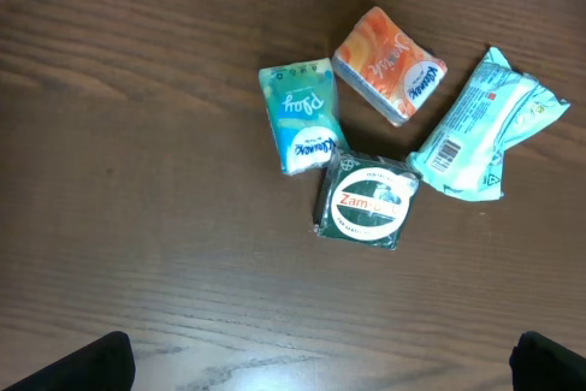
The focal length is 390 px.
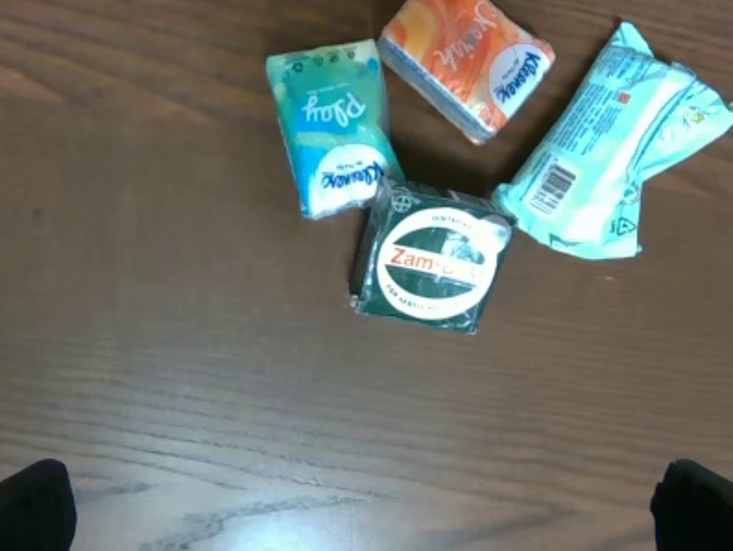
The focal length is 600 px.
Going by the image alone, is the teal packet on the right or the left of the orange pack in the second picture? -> right
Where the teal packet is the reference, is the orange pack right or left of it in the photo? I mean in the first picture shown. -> left
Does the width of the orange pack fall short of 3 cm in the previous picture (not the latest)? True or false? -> false
